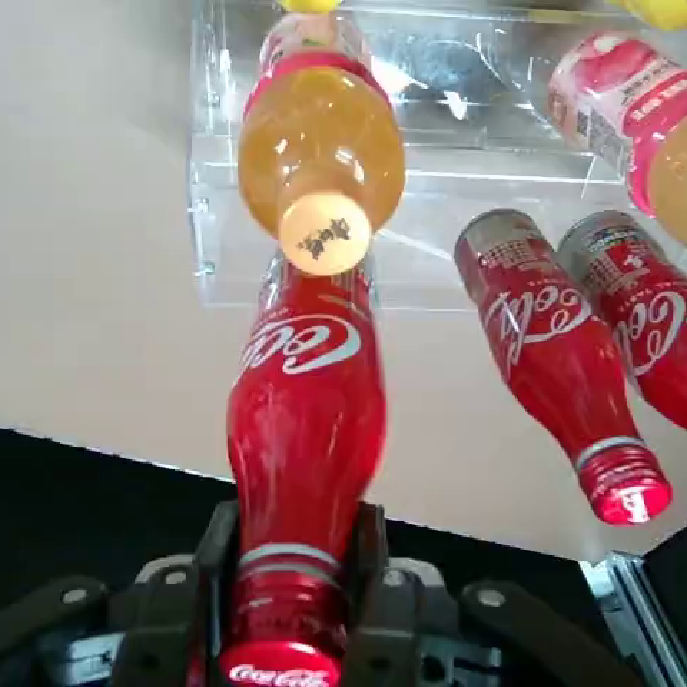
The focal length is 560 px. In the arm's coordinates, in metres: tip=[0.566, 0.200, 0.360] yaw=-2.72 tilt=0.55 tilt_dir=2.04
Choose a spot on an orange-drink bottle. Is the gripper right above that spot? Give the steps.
Orange-drink bottle: at (322, 150)
Where the gripper would land: (313, 129)
Error right in the image ≈ 0.009 m
Error up in the image ≈ 0.073 m (measured parallel to the ground, though from here the point appears below the landing spot)
Image right, in the arm's axes = (cos(yaw), sin(yaw)) = (cos(-2.72), sin(-2.72)) = (-0.912, -0.409)
Image up, in the arm's axes = (-sin(yaw), cos(yaw)) = (0.409, -0.912)
Move = error right × image right + error up × image up = 0.009 × (-0.912, -0.409) + 0.073 × (0.409, -0.912) = (0.022, -0.070) m
Target = tip + move = (0.566, 0.200) + (0.022, -0.070) = (0.588, 0.130) m
Distance to move = √(0.022² + (-0.070)²) = 0.073 m
Lined up (within 0.02 m)? 0.073 ≥ 0.02, so no
